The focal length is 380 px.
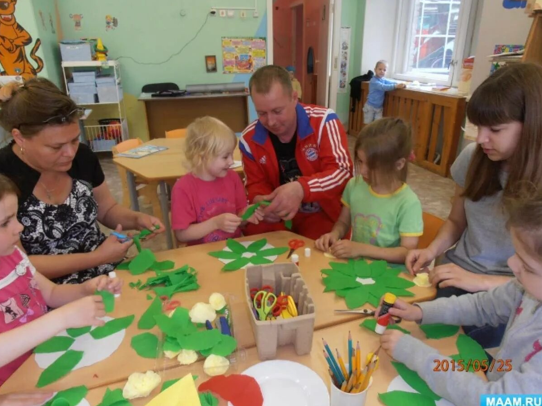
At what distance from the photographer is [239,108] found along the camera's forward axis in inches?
190

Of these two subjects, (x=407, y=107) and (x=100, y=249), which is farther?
(x=407, y=107)

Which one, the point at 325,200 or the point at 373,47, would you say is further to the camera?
the point at 373,47

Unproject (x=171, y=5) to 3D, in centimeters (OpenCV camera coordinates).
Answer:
(-120, -239, 456)

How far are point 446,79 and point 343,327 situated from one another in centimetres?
466

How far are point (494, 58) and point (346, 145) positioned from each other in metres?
1.99

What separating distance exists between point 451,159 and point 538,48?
1.99m

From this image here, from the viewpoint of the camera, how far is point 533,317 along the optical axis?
81 centimetres

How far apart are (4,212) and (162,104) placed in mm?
3904

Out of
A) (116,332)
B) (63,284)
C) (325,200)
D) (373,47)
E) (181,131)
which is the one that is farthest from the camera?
(373,47)

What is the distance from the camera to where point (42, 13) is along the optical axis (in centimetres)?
392

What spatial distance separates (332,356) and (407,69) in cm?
564

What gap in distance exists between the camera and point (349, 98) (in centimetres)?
617

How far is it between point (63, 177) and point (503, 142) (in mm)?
1460

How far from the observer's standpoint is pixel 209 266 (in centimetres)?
124

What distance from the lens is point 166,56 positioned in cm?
474

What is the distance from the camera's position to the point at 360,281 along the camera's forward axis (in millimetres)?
1133

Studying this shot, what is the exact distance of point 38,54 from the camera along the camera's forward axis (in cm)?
394

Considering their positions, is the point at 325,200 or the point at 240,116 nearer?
the point at 325,200

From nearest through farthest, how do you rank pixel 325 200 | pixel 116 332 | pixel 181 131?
1. pixel 116 332
2. pixel 325 200
3. pixel 181 131

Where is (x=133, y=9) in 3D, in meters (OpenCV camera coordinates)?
(-1.64, -2.30, 4.48)

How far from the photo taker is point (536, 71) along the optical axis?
3.47 feet

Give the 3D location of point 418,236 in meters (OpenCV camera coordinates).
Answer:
(0.54, 0.12, 1.37)
